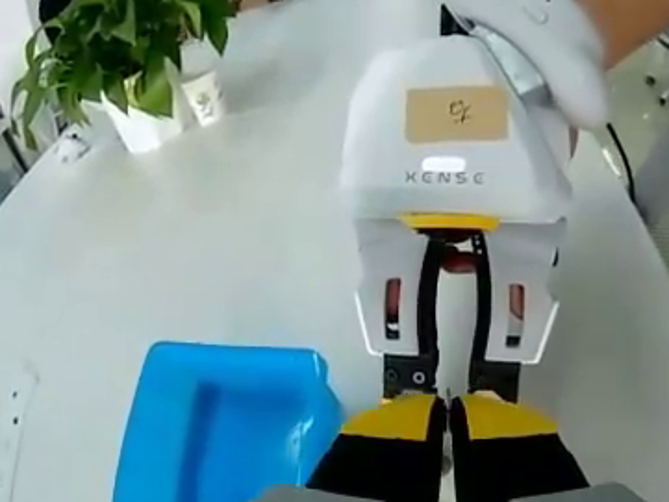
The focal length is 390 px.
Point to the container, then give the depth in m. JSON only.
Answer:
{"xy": [206, 462], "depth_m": 0.219}

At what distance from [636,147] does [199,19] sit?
1.772m

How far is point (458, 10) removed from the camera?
0.092 meters

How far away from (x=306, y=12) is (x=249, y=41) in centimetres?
26.7

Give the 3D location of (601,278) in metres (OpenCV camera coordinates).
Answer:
(0.185, 0.023, 0.229)

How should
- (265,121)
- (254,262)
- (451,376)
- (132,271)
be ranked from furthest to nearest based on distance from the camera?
(265,121) > (132,271) > (254,262) > (451,376)

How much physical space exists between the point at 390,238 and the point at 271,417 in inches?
5.80

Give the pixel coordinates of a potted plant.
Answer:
(123, 13)

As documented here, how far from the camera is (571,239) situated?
0.259 meters

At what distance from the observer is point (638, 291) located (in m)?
0.211

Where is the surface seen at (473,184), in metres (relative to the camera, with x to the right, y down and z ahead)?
(0.031, -0.015, 0.084)

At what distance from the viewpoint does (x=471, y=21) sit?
0.093m

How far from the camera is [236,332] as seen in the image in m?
0.287

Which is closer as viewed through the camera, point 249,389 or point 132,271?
point 249,389

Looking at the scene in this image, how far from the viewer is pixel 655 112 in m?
1.457

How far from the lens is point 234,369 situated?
0.734ft

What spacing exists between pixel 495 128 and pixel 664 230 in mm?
290

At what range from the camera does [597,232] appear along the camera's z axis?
256 mm

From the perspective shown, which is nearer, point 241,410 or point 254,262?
point 241,410
